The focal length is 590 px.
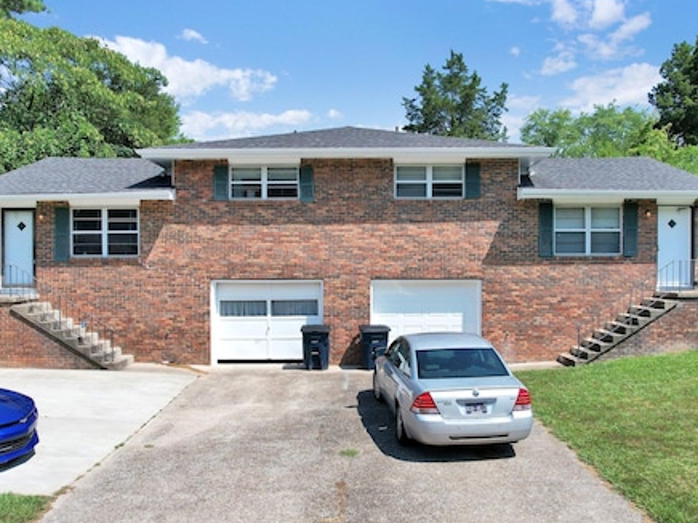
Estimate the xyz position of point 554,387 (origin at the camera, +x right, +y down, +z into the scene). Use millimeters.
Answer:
(4029, 2479, 11430)

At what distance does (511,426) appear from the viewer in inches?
293

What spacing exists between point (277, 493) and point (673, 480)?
4.42m

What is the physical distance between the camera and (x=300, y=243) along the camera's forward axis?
15.2 m

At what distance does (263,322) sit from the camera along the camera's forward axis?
15.4 meters

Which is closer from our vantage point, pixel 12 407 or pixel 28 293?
pixel 12 407

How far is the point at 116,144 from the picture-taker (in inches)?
1249

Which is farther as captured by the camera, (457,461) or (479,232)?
(479,232)

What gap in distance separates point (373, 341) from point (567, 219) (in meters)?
6.01

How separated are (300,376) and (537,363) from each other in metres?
5.98

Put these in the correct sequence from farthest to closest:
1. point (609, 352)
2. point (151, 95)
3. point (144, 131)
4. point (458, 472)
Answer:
point (151, 95)
point (144, 131)
point (609, 352)
point (458, 472)

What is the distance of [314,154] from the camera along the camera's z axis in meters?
14.8

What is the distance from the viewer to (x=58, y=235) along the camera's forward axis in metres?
15.3

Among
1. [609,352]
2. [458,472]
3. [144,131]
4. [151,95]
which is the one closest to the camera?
[458,472]

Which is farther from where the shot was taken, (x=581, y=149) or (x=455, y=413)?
(x=581, y=149)

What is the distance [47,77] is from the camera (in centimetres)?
2667

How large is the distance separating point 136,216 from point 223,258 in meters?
2.57

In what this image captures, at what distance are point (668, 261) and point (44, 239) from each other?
53.9 feet

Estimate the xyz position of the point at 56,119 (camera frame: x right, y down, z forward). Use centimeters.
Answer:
(-1328, -646, 2708)

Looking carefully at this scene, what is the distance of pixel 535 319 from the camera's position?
15.0 meters

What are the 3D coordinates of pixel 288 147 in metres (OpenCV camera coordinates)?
(-1.49, -2.83, 14.77)

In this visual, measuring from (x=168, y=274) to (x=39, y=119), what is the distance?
1654cm

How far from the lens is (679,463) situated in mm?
7000
